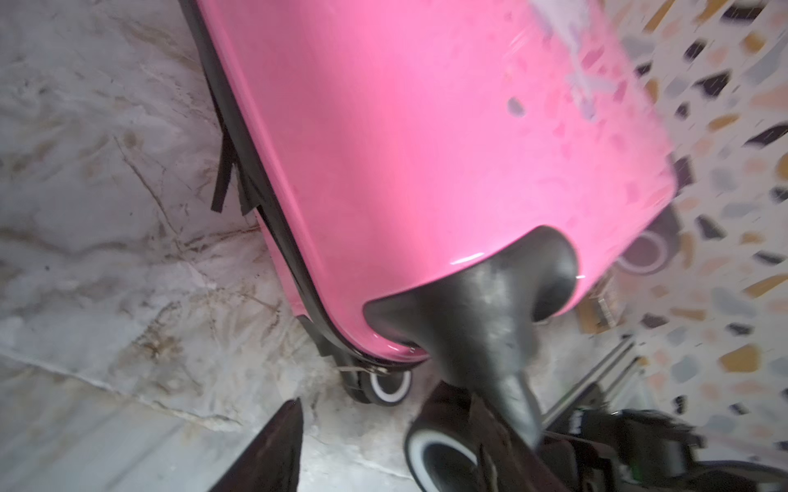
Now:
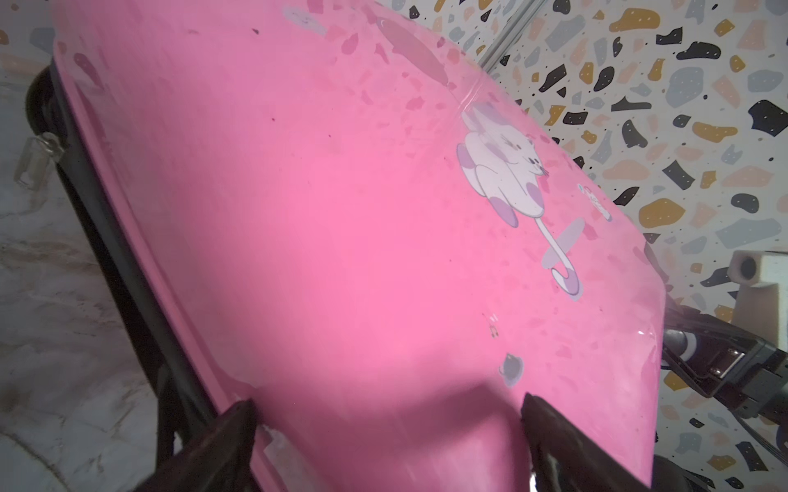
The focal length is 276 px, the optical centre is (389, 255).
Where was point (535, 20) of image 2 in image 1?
out of view
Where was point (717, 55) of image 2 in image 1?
out of view
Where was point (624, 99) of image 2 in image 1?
out of view
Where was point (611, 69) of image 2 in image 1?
out of view
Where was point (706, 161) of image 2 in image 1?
out of view
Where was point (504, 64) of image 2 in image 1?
out of view
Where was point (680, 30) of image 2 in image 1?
out of view
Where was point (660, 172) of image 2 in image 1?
out of view
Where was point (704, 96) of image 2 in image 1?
out of view
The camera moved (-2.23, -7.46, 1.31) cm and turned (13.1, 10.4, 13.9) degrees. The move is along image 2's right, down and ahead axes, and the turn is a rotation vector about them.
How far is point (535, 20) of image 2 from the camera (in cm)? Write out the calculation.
In image 1: out of view, so can't triangulate
Estimated depth ≈ 61.3 cm
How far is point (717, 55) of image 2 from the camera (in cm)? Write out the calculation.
In image 1: out of view, so can't triangulate
Estimated depth ≈ 46.6 cm
